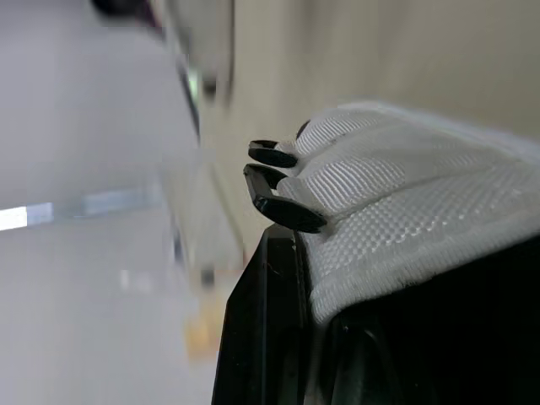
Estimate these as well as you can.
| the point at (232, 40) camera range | 38.1 centimetres. |
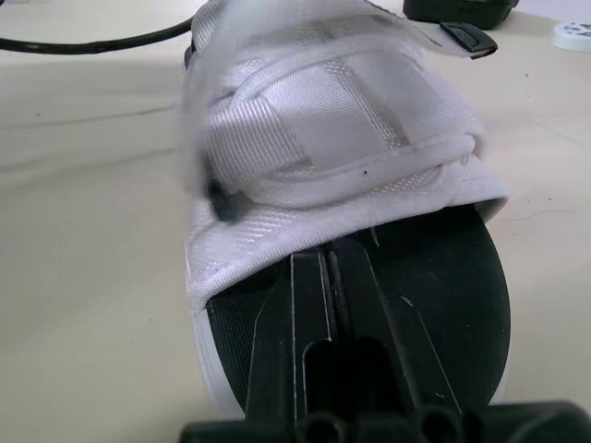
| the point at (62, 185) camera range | 14.6 centimetres. |
